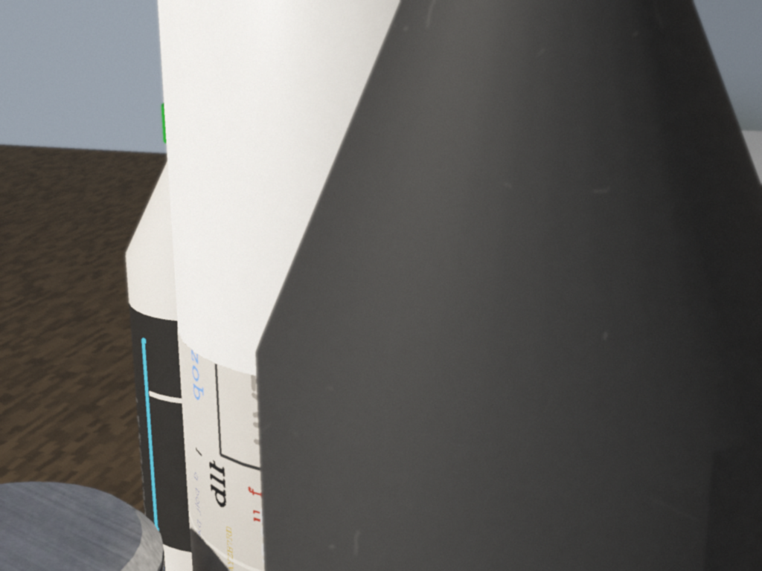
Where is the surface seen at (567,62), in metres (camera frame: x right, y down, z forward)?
(0.021, -0.025, 0.135)

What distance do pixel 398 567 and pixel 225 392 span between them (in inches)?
4.52

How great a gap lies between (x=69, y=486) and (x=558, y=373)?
16.8 cm

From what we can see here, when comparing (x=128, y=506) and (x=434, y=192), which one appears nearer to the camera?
(x=434, y=192)

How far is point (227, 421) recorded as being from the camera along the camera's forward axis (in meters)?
0.25

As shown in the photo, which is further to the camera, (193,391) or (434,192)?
(193,391)

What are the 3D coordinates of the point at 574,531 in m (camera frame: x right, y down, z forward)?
(0.021, 0.027, 0.133)

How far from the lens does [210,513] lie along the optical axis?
0.26 metres

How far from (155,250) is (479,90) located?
1.004 ft

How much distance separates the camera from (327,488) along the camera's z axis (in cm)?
14.4

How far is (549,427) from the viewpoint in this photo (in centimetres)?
13.1

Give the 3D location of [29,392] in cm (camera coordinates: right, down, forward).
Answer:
(-78.7, 23.9, 273.2)

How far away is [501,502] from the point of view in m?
0.13

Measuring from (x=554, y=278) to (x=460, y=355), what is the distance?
0.52 inches

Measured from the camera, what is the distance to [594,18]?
0.14m

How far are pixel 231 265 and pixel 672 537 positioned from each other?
0.409ft

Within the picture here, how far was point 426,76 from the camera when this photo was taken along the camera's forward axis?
14.1cm

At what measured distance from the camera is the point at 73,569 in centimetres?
23.5

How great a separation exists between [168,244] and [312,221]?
10.92 inches

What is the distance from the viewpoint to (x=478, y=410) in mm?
132

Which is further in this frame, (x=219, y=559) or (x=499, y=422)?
(x=219, y=559)
